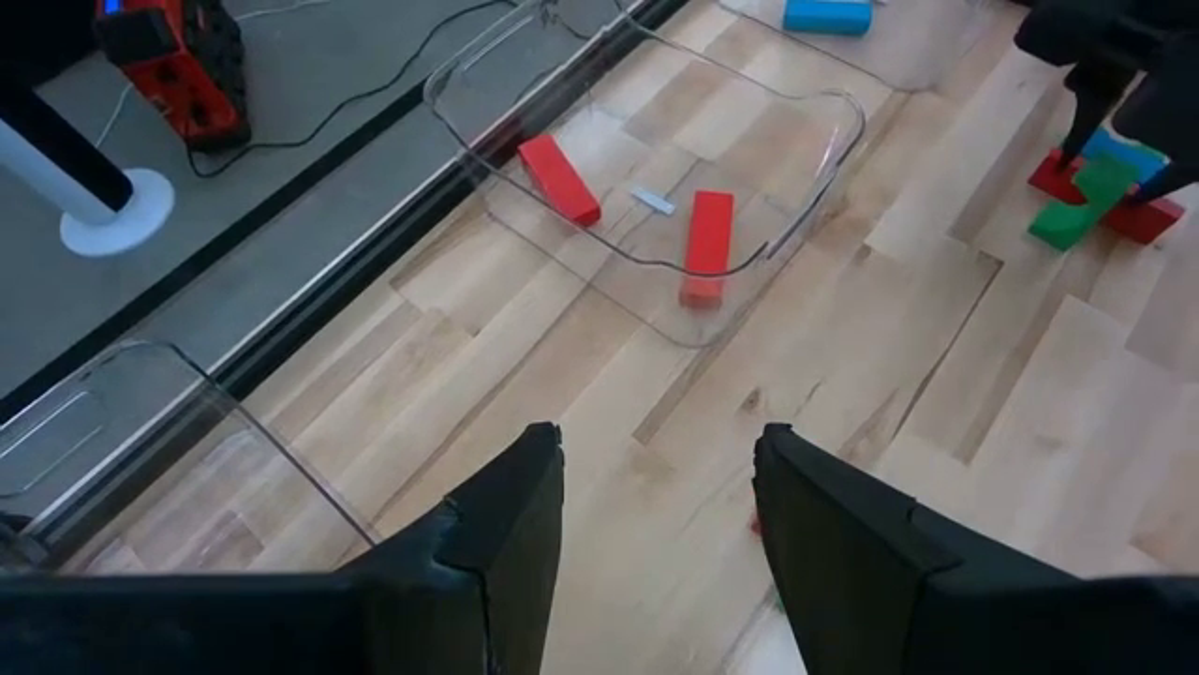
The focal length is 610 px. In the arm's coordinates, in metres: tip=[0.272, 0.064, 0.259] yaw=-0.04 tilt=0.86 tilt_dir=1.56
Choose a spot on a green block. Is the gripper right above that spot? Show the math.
Green block: at (1106, 177)
Spot straight below the gripper: (642, 610)
Error right in the picture ~ 0.307 m
Error up in the picture ~ 0.247 m
Picture right, in the arm's axes = (cos(yaw), sin(yaw)) = (cos(-0.04), sin(-0.04)) = (0.999, -0.040)
Picture up, in the arm's axes = (-sin(yaw), cos(yaw)) = (0.040, 0.999)
Move = error right * picture right + error up * picture up = 0.307 * (0.999, -0.040) + 0.247 * (0.040, 0.999) = (0.317, 0.234) m
New position = tip + move = (0.272, 0.064) + (0.317, 0.234) = (0.589, 0.298) m
Length of the move = sqrt(0.317**2 + 0.234**2) = 0.394 m
Lined up (within 0.02 m)? 0.394 >= 0.02, so no
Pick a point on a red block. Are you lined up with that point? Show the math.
Red block: at (559, 184)
Spot straight below the gripper: (642, 610)
Error right in the picture ~ -0.055 m
Error up in the picture ~ 0.296 m
Picture right, in the arm's axes = (cos(yaw), sin(yaw)) = (cos(-0.04), sin(-0.04)) = (0.999, -0.040)
Picture up, in the arm's axes = (-sin(yaw), cos(yaw)) = (0.040, 0.999)
Move = error right * picture right + error up * picture up = -0.055 * (0.999, -0.040) + 0.296 * (0.040, 0.999) = (-0.043, 0.298) m
New position = tip + move = (0.272, 0.064) + (-0.043, 0.298) = (0.229, 0.362) m
Length of the move = sqrt((-0.043)**2 + 0.298**2) = 0.301 m
Lined up (within 0.02 m)? 0.301 >= 0.02, so no
